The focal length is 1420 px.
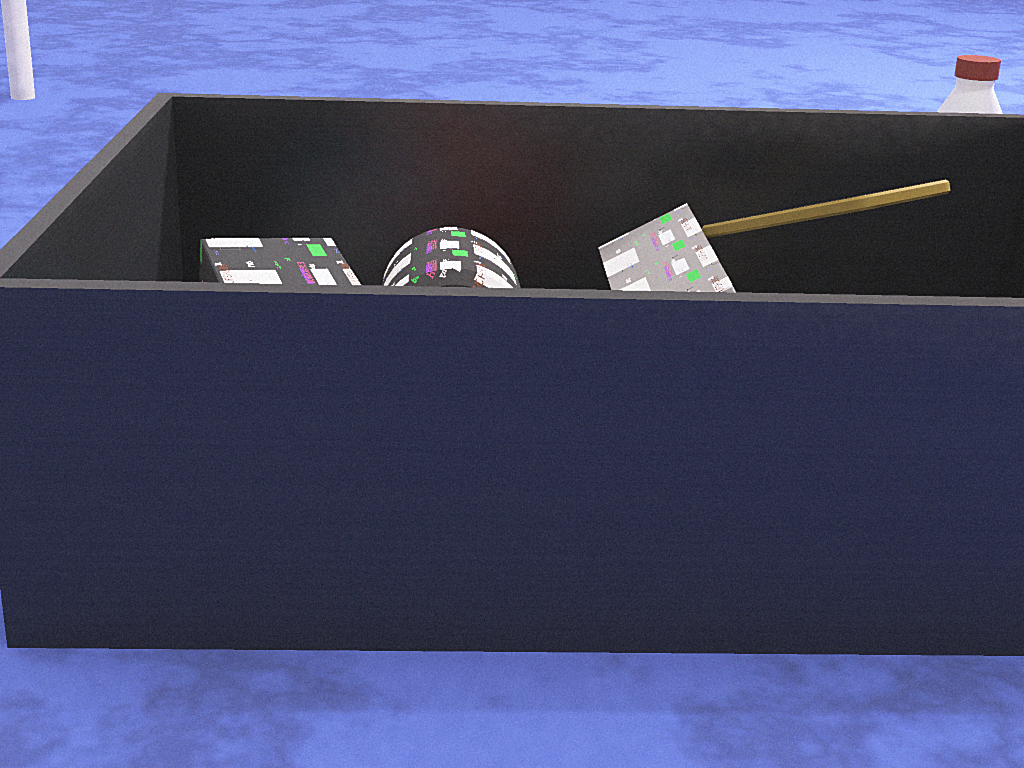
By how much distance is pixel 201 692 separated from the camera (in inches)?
23.93

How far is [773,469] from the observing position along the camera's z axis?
0.61 metres

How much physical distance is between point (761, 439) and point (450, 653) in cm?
17.0

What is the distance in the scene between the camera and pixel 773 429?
60.6 cm

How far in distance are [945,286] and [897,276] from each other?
0.117 feet

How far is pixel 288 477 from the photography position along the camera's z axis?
1.991 feet

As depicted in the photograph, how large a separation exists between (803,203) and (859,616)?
402 mm

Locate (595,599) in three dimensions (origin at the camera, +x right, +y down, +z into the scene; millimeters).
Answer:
(37, 96, 635)

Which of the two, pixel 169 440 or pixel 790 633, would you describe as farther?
pixel 790 633

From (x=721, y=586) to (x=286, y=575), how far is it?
19.3 centimetres

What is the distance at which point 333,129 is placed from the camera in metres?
0.94

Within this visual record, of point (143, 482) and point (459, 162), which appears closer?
point (143, 482)

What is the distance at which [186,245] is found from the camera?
968 millimetres

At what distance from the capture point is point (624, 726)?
0.59 m

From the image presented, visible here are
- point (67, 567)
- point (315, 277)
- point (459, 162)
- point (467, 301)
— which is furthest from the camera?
point (459, 162)

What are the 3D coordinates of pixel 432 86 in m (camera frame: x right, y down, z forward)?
(-0.105, -0.394, 1.879)

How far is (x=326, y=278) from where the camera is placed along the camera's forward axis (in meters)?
0.76

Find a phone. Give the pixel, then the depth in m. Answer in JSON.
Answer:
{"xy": [829, 208], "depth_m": 0.798}
